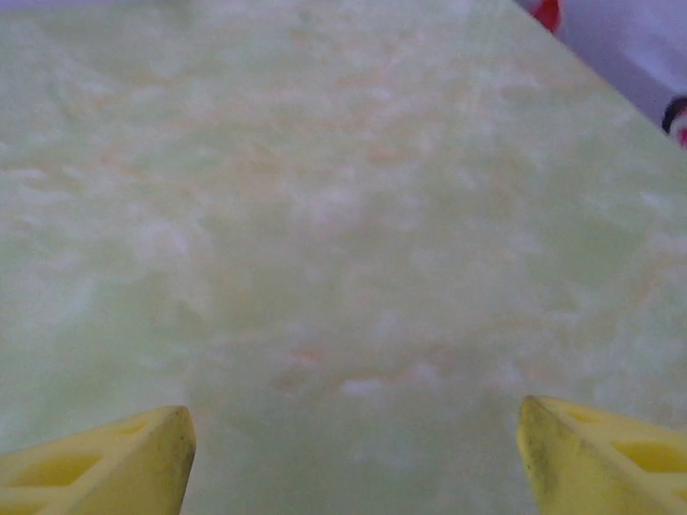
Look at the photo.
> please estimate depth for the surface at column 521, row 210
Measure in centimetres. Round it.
roughly 20 cm
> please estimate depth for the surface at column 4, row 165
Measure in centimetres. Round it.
roughly 22 cm
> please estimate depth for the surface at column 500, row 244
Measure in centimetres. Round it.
roughly 19 cm
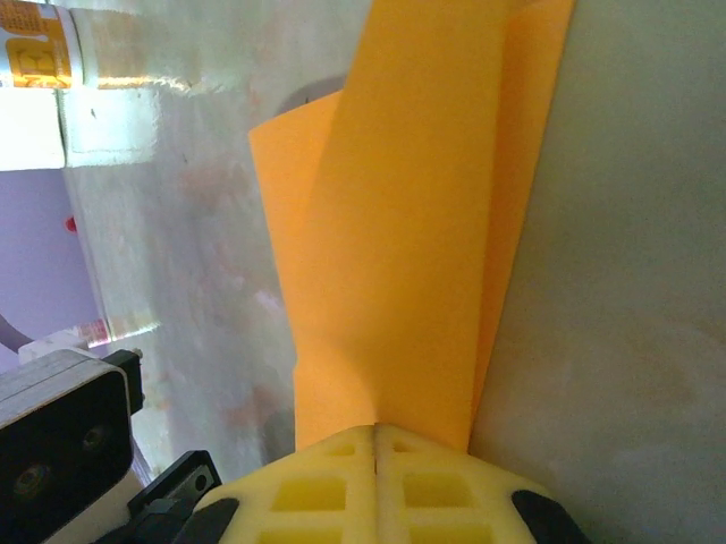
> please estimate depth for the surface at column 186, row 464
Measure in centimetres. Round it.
roughly 18 cm
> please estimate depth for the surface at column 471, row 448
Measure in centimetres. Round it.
roughly 8 cm
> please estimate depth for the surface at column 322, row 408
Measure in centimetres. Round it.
roughly 11 cm
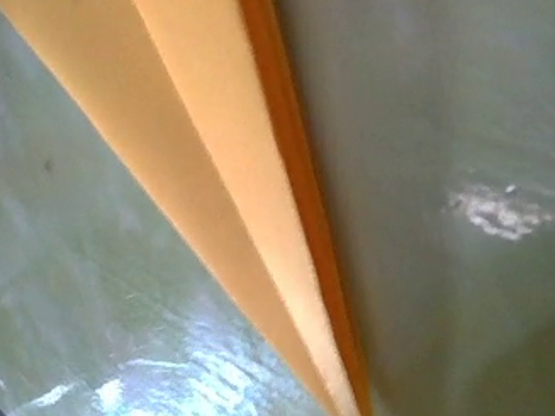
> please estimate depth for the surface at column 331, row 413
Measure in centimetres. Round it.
roughly 9 cm
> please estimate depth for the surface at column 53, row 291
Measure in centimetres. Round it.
roughly 18 cm
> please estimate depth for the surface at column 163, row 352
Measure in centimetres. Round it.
roughly 14 cm
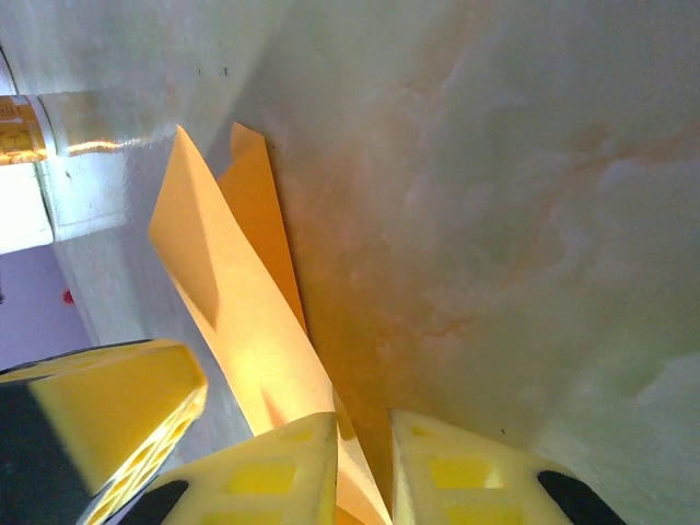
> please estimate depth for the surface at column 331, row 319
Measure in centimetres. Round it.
roughly 12 cm
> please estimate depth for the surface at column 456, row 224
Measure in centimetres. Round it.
roughly 8 cm
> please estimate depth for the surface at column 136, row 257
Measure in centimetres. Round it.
roughly 26 cm
